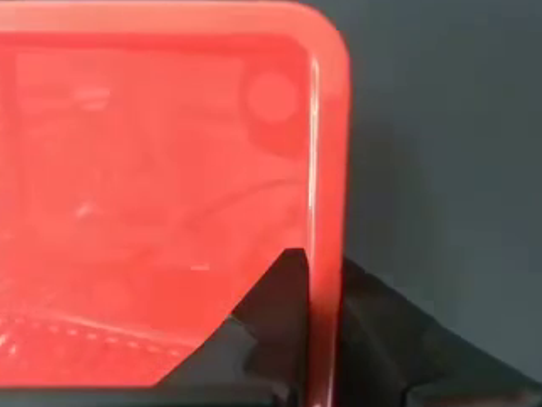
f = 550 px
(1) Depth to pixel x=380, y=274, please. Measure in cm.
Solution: 32.3 centimeters.
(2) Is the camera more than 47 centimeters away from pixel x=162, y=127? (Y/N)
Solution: N.
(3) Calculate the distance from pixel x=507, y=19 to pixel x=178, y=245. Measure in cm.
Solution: 17.8 centimeters.
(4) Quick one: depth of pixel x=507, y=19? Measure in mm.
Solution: 246 millimeters.
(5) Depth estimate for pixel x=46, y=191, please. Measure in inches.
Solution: 8.6 inches.
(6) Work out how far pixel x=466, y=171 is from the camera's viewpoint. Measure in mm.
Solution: 280 millimeters.
